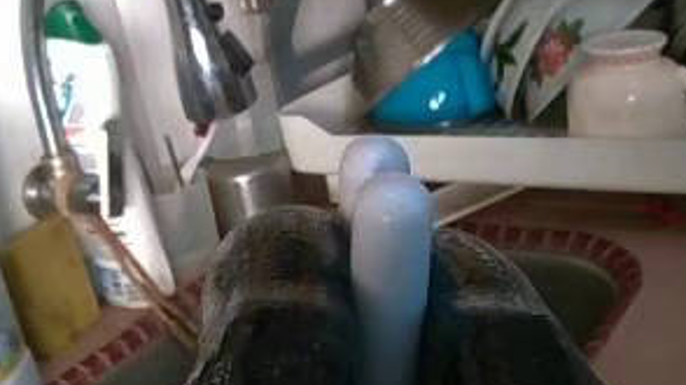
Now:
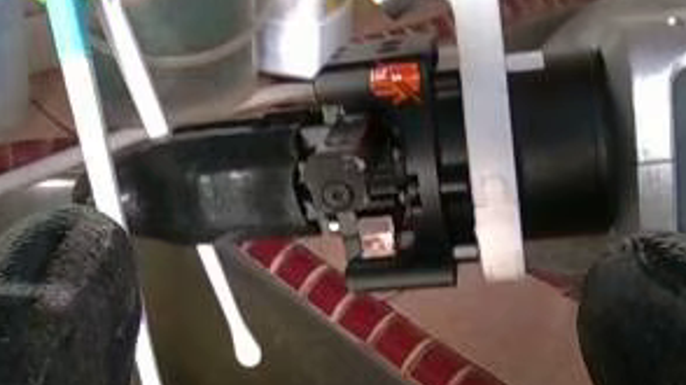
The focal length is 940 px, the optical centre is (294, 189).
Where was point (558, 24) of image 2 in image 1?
hidden
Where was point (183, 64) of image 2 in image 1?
out of view
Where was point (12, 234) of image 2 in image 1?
on the gripper
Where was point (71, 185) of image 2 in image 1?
out of view
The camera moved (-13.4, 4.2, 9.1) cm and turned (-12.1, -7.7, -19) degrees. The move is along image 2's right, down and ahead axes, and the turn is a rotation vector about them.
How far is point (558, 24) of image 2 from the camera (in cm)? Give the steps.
Match in image 1: hidden, so can't triangulate
Depth by eye ≈ 69.0 cm
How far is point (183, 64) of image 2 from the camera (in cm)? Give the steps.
Match in image 1: out of view, so can't triangulate
Depth by eye ≈ 44.9 cm
